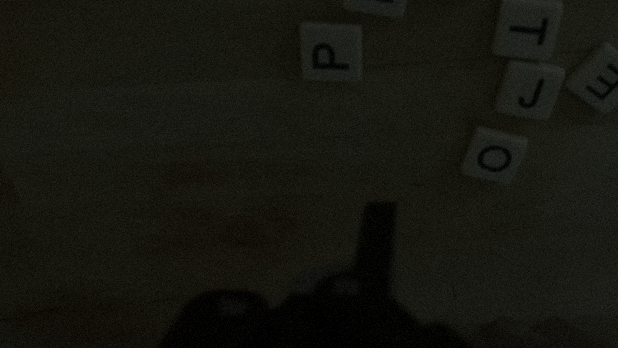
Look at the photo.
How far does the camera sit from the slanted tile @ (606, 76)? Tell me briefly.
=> Depth: 20.5 cm.
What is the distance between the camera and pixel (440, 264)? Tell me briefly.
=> 26.2 cm or so.
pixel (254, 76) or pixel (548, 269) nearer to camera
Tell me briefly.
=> I'd say pixel (254, 76).
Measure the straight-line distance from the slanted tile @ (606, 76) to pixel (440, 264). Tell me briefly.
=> Close to 9.7 cm.
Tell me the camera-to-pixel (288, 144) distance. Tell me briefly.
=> It's 23.7 cm away.
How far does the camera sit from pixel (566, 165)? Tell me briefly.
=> Approximately 23.1 cm.
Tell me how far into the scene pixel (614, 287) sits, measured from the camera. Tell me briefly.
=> Roughly 26.1 cm from the viewpoint.
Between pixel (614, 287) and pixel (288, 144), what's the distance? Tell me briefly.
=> Just about 14.3 cm.
